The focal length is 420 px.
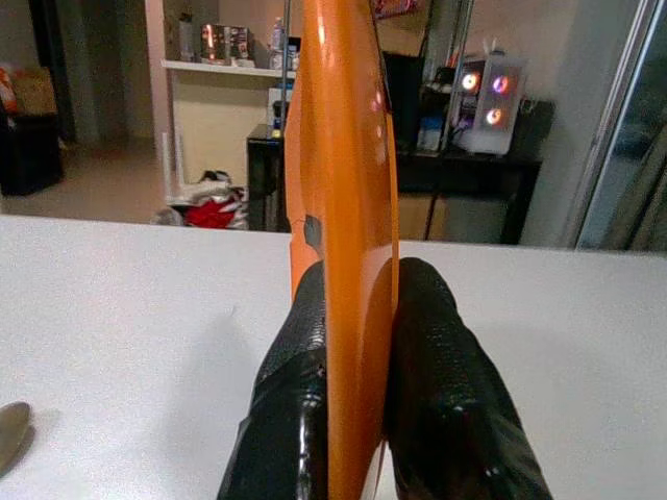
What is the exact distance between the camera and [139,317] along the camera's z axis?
44.6cm

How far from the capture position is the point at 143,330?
0.423 meters

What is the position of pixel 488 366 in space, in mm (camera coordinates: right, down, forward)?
(24, 19, 66)

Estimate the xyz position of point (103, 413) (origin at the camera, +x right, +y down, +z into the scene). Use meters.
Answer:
(-0.173, 0.127, 0.321)

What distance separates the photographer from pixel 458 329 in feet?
0.227

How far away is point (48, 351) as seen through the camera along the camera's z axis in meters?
0.381

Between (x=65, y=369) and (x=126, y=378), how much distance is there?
54 millimetres

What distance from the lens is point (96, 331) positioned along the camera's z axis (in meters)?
0.416

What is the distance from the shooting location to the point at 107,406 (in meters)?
0.327

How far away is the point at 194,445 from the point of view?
0.300m

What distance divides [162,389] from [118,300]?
0.169 metres

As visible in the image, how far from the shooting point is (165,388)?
0.352 meters

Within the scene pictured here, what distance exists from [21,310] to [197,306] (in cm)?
17.4

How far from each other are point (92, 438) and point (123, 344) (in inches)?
4.47

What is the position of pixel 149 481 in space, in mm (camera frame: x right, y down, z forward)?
(-117, 151, 272)

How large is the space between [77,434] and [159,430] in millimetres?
55

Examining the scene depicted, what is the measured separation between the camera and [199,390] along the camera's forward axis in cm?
35.2
